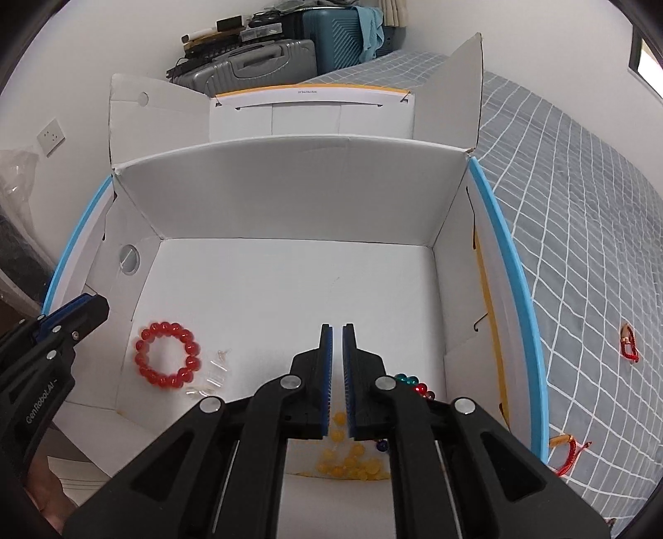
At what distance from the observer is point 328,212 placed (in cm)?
23.2

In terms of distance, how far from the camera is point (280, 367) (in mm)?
201

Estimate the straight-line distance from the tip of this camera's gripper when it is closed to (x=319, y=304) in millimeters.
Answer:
103

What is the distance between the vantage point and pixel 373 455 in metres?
0.161

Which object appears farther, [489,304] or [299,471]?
[299,471]

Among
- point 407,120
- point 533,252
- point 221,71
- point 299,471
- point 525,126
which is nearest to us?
point 299,471

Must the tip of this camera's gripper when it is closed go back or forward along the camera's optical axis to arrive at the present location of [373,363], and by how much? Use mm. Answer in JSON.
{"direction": "back", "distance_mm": 38}

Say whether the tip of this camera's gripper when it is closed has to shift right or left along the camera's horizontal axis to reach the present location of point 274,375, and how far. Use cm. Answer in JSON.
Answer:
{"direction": "left", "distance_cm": 5.5}

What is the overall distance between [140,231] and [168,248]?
0.148ft

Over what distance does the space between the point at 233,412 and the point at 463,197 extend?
20.0 centimetres

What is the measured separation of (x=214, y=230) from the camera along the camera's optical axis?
0.259m

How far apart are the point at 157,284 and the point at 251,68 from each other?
25.98 inches

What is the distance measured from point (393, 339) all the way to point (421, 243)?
0.350ft

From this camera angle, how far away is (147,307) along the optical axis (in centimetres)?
22.7

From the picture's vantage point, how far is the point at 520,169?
388mm

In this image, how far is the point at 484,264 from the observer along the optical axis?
144 millimetres

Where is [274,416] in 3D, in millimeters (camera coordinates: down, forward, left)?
(40, 61, 18)

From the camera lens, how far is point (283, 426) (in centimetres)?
6.2

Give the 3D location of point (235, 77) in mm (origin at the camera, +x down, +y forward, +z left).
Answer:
(-535, 514, 286)

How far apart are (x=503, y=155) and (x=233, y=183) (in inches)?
20.19

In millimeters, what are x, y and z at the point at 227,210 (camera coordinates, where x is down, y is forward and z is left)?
(-59, 232, 110)

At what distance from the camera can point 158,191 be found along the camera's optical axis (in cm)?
20.4

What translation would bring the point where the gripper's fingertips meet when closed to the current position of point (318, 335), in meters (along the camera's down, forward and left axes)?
(0.020, 0.086, 0.019)

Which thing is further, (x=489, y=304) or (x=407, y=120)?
(x=407, y=120)

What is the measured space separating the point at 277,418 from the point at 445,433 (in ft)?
0.164

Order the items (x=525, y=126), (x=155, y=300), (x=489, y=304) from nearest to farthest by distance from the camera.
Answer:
(x=489, y=304) → (x=155, y=300) → (x=525, y=126)

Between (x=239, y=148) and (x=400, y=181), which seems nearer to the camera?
(x=239, y=148)
